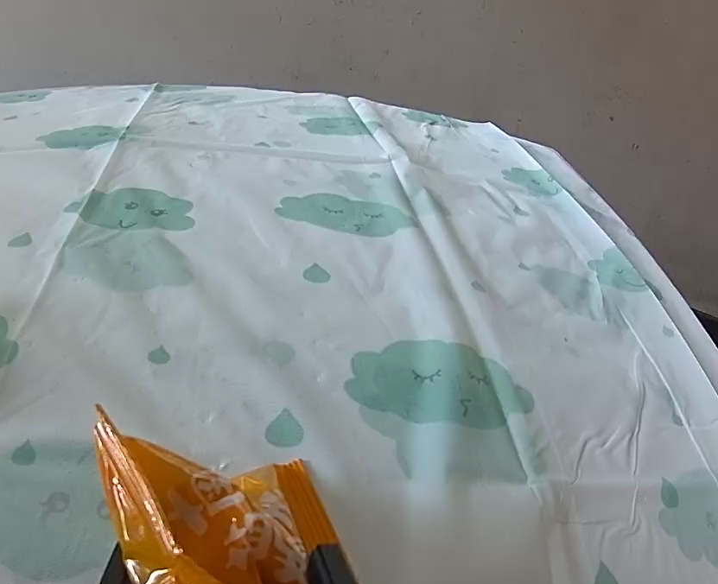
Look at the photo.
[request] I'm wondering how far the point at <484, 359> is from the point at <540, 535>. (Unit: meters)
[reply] 0.075 metres
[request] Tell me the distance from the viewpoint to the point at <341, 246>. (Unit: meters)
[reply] 0.247 metres
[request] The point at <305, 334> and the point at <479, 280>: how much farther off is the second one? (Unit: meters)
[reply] 0.061 metres
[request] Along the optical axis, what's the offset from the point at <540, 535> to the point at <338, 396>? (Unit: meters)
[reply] 0.026 metres
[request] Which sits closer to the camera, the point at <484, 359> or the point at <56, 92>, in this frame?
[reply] the point at <484, 359>
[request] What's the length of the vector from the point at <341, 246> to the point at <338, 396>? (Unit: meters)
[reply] 0.094 metres
